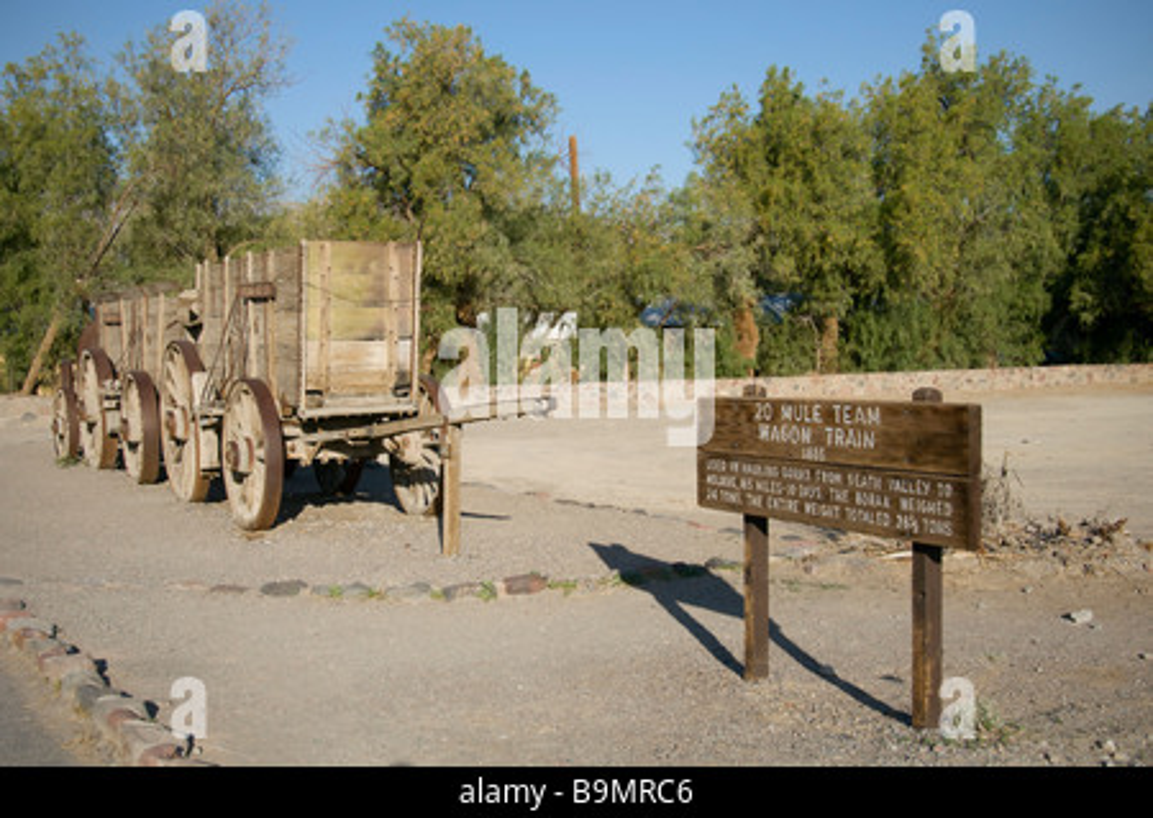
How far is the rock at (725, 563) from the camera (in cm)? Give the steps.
Opposite edges: (703, 563), (742, 563)
Real size ≈ 30.9 cm
Apparent size = 742 − 703 = 39 px
Focal length ≈ 1100 px
Distance = focal length × real size ÷ apparent size = 1100 × 30.9 ÷ 39 = 871.5 cm
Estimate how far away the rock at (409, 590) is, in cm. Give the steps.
Opposite edges: (386, 593), (432, 589)
Real size ≈ 32.2 cm
Apparent size = √((432 − 386)² + (593 − 589)²) = 46 px
Distance = focal length × real size ÷ apparent size = 1100 × 32.2 ÷ 46 = 770.0 cm
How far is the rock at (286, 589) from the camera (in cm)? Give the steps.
Opposite edges: (260, 592), (308, 585)
Real size ≈ 34.5 cm
Apparent size = √((308 − 260)² + (592 − 585)²) = 49 px
Distance = focal length × real size ÷ apparent size = 1100 × 34.5 ÷ 49 = 774.5 cm
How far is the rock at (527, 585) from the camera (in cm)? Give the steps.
Opposite edges: (504, 588), (547, 581)
Real size ≈ 31.5 cm
Apparent size = √((547 − 504)² + (588 − 581)²) = 44 px
Distance = focal length × real size ÷ apparent size = 1100 × 31.5 ÷ 44 = 787.5 cm
